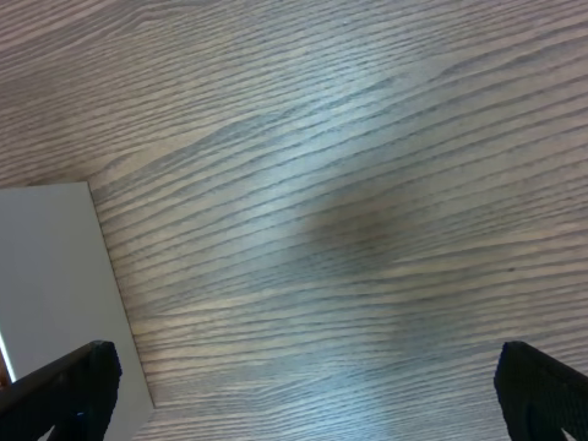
<question>The gripper needs to line up with the box at (x=26, y=228); what side-to-side move does that take in centimetres?</question>
<answer>My estimate is 15.8cm to the left.</answer>
<question>Estimate the camera's range to the box at (x=26, y=228). (Unit: centimetres)</question>
<answer>22.5cm.</answer>
